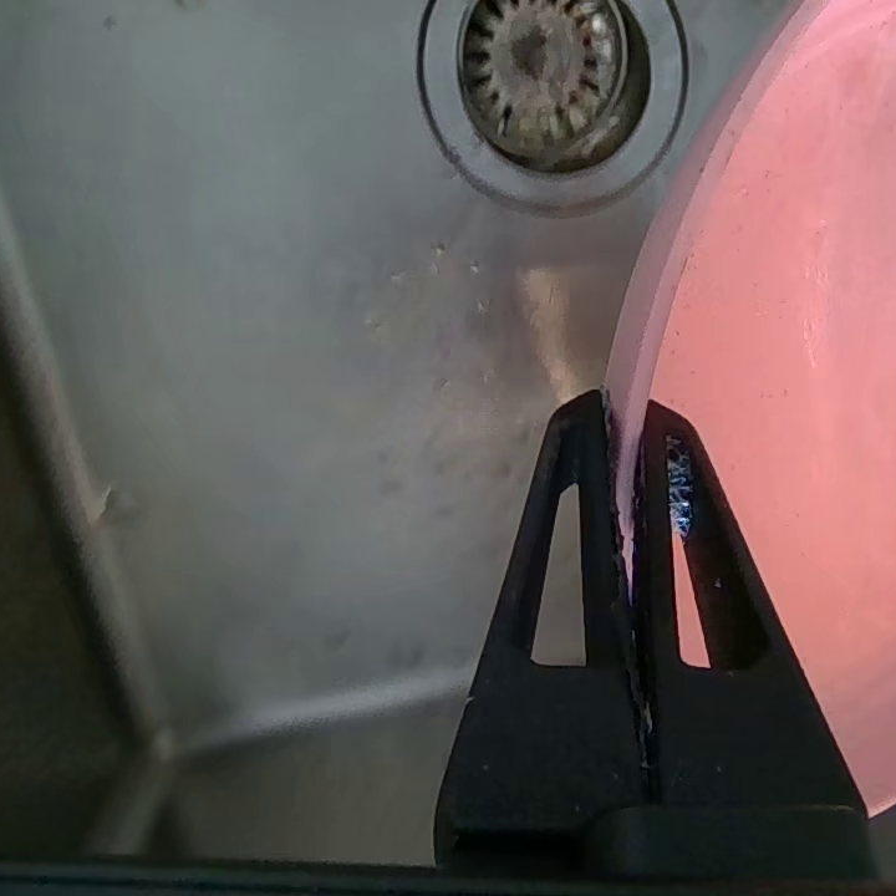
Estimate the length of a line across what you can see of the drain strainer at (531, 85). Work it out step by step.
True size ≈ 7.0 cm
Edge pixels: (462, 85), (621, 85)
Size in pixels = 621 − 462 = 159 px
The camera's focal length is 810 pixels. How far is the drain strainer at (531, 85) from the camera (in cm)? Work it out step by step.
Depth = focal length × true size / size in pixels = 810 × 7.0 / 159 = 35.7 cm
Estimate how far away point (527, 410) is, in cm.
37.5
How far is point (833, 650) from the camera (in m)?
0.20
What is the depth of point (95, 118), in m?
0.31
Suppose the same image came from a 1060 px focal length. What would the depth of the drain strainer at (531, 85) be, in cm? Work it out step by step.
Depth = focal length × true size / size in pixels = 1060 × 7.0 / 159 = 46.7 cm
